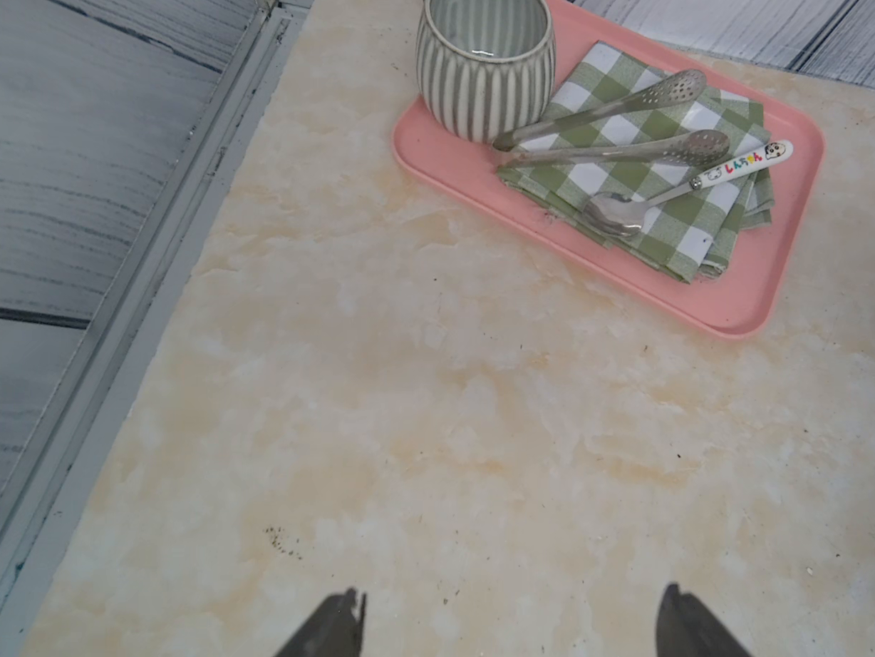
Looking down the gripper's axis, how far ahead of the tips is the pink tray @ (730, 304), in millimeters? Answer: About 253 mm.
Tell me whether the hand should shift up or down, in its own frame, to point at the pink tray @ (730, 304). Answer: Down.
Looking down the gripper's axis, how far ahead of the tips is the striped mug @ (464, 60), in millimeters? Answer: About 293 mm.
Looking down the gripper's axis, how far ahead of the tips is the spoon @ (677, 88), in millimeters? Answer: About 357 mm.
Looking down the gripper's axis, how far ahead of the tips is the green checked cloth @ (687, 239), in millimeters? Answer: About 273 mm.
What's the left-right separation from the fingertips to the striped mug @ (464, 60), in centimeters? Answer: Left: 2.0 cm.
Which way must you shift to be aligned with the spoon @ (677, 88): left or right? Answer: Right.
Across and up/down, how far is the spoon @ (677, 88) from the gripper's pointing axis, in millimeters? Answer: Right: 145 mm, then up: 79 mm.
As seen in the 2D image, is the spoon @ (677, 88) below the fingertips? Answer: No.
